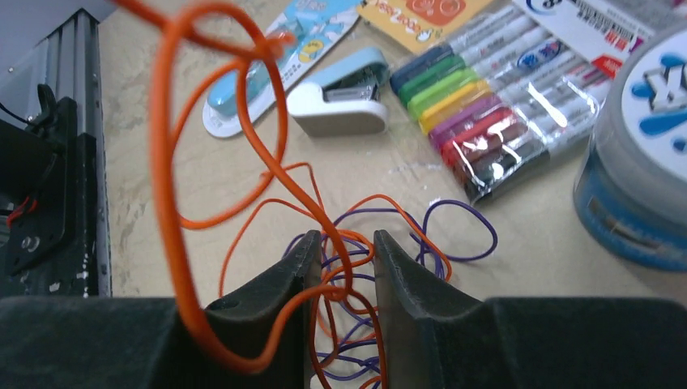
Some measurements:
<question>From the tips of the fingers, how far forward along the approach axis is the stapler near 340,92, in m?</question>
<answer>Approx. 0.106 metres</answer>
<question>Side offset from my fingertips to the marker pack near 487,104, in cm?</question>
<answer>Right: 7.4 centimetres</answer>
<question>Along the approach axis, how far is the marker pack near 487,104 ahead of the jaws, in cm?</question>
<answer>Approx. 7.3 centimetres</answer>
